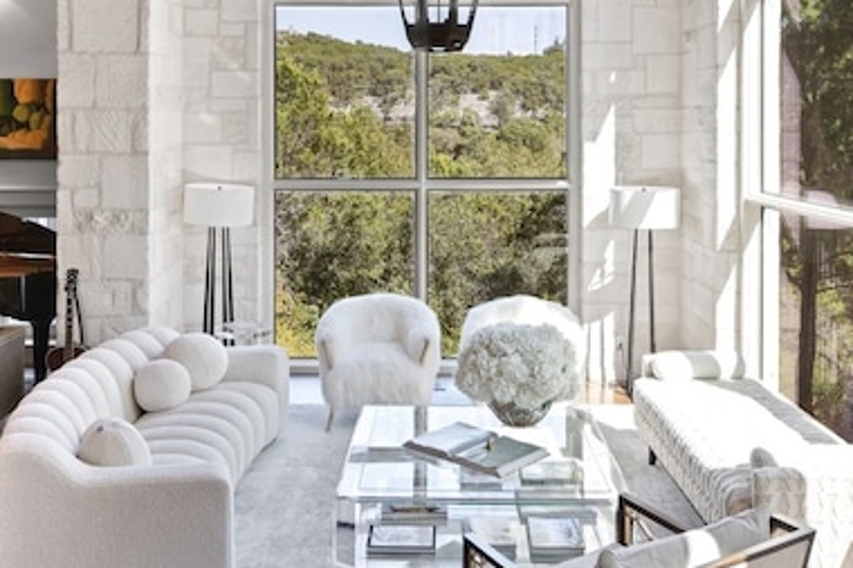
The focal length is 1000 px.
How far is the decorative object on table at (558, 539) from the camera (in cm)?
396.6
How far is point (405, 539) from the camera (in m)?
4.08
